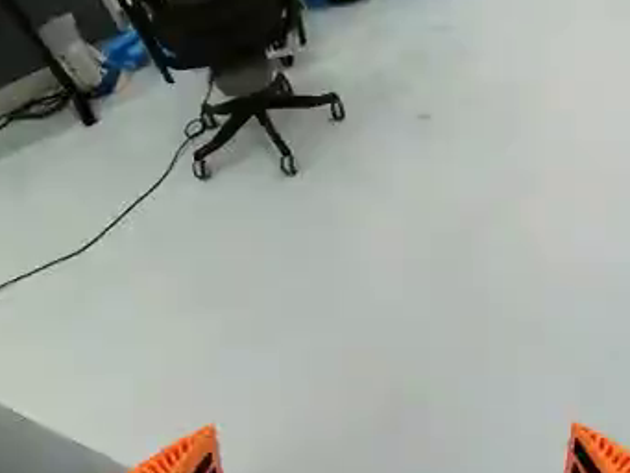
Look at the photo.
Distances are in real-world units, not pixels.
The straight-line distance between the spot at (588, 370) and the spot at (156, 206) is 1.7 m.
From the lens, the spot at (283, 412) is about 1.1 m away.
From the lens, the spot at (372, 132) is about 1.9 m away.
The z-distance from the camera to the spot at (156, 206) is 1.9 m.
